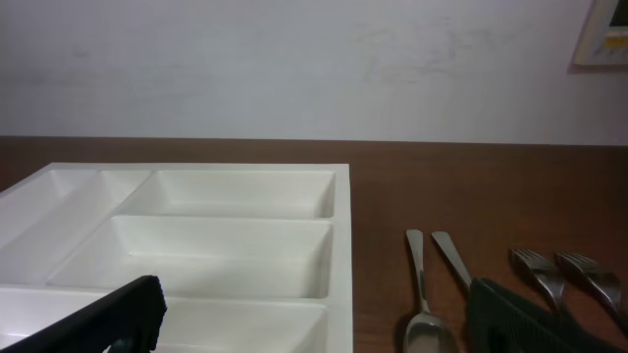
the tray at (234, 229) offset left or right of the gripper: Left by 8.2 centimetres
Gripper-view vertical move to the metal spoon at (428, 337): Down
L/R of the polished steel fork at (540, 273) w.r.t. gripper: Right
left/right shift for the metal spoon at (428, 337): Right by 9.5 centimetres
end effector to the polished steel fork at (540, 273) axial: 16.6 centimetres
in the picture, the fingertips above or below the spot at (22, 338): Above
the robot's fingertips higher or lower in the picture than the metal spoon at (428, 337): Higher
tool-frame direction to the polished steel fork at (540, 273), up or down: Down
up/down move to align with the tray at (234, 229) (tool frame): Down by 12.0 centimetres
